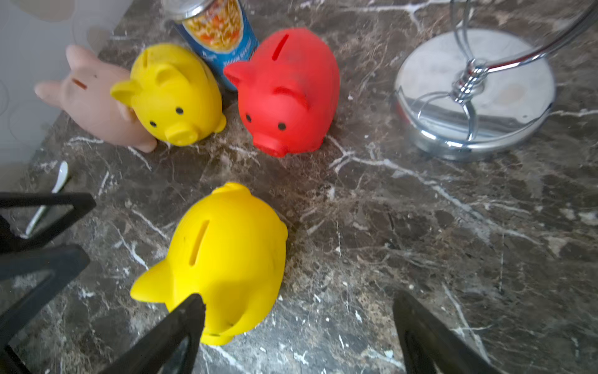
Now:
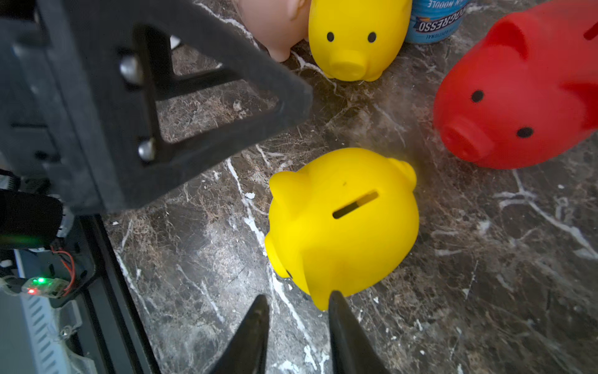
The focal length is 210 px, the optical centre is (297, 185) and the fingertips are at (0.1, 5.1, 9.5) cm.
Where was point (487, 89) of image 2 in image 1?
[248, 111]
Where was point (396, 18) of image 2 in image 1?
[188, 91]
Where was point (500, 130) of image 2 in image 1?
[272, 131]
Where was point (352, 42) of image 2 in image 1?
[169, 120]
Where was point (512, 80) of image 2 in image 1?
[253, 101]
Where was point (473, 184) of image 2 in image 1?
[313, 166]
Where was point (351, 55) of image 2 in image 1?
[177, 127]
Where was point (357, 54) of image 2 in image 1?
[180, 124]
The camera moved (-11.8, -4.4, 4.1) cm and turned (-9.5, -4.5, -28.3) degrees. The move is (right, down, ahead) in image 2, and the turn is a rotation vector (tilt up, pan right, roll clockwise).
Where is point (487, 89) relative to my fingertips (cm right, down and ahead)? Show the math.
In image 1: (248, 111)
Lens distortion: small
Corrected for the turn = (248, 111) rotated by (9.5, 4.5, 28.3) degrees = (314, 59)
Parallax in x = 314 − 487 = -173 px
Pixels from centre = 314 − 297 = 17 px
Depth = (focal length × move right − pixels from centre × move ahead) / parallax = (210 × (-11.8) − 17 × 4.1) / (-173) = (-2478 − 69.7) / (-173) = -2547.7 / (-173) = 14.7 cm
Right of the camera ≈ 13.4 cm
Down from the camera ≈ -6.3 cm
Offset = (right, down, depth) − fingertips = (13.4, -6.3, 14.7) − (0.1, 5.1, 9.5) = (13.3, -11.4, 5.2) cm
Would the fingertips close on that exact spot? no
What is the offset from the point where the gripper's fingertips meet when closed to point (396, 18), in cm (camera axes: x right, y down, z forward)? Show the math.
In image 1: (188, 91)
Lens distortion: small
Corrected for the turn = (188, 91) rotated by (9.5, 4.5, 28.3) degrees = (267, 8)
Parallax in x = 267 − 396 = -129 px
Pixels from centre = 267 − 297 = -30 px
Depth = (focal length × move right − pixels from centre × move ahead) / parallax = (210 × (-11.8) − (-30) × 4.1) / (-129) = (-2478 − (-123)) / (-129) = -2355 / (-129) = 18.3 cm
Right of the camera ≈ 8.6 cm
Down from the camera ≈ -13.6 cm
Offset = (right, down, depth) − fingertips = (8.6, -13.6, 18.3) − (0.1, 5.1, 9.5) = (8.5, -18.7, 8.8) cm
Would the fingertips close on that exact spot? no
